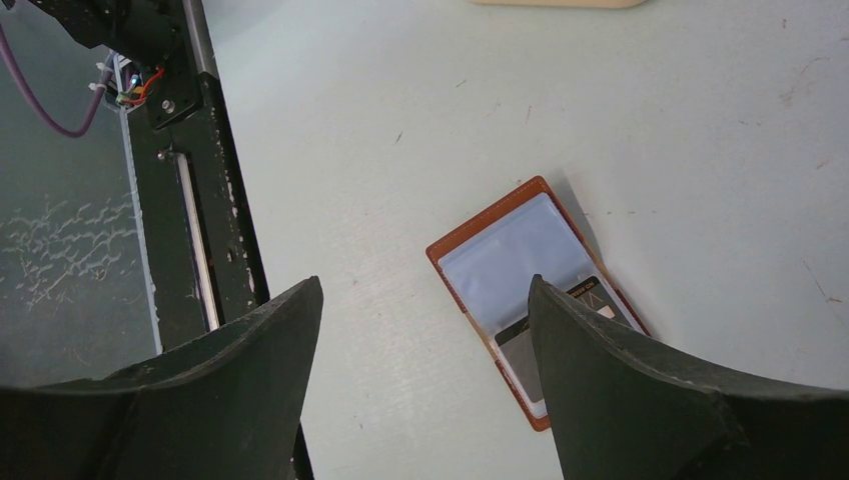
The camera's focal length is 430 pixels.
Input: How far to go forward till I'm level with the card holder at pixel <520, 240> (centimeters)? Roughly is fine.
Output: 12 cm
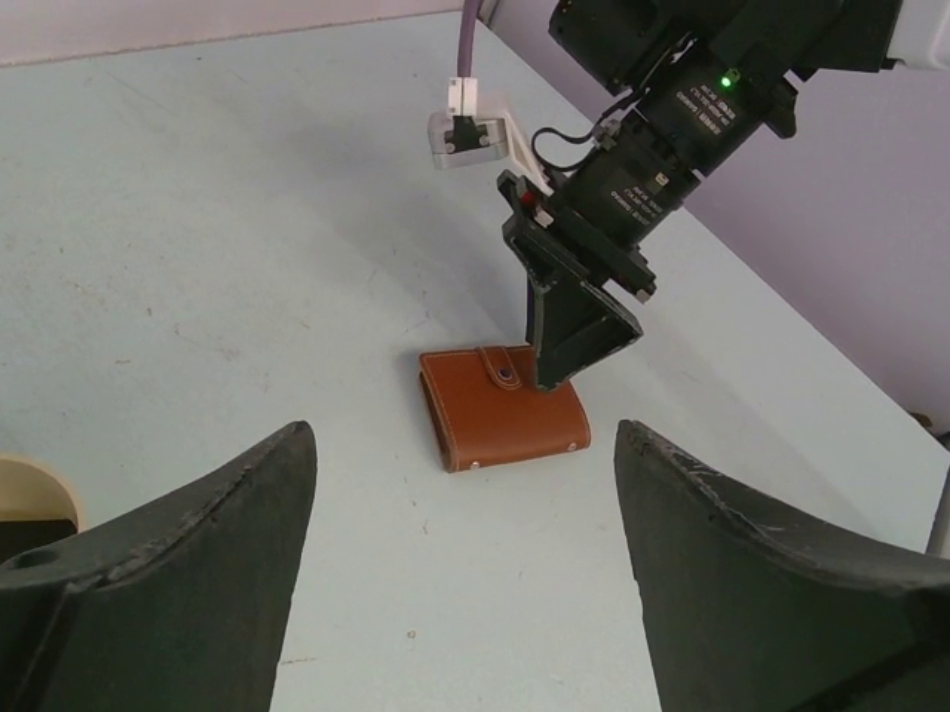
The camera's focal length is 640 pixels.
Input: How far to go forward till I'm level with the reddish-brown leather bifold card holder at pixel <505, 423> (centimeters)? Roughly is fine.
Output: 14 cm
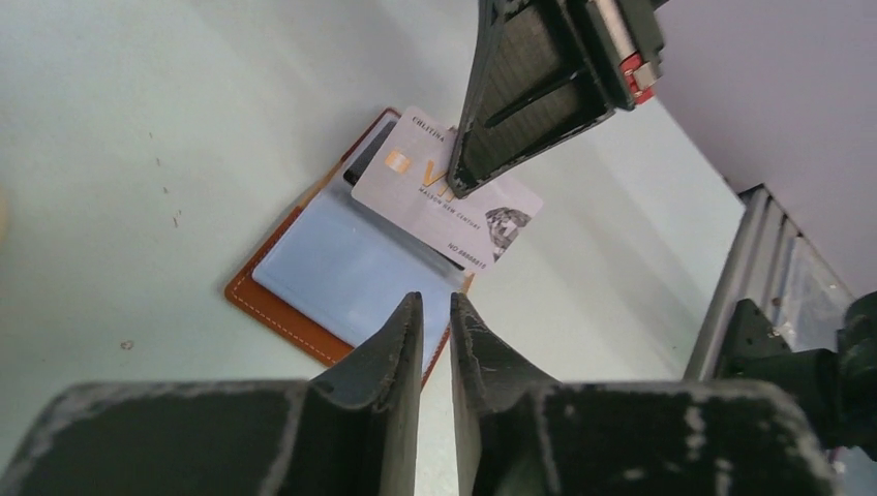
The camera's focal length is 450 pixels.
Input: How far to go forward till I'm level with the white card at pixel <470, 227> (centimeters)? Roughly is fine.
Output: 8 cm
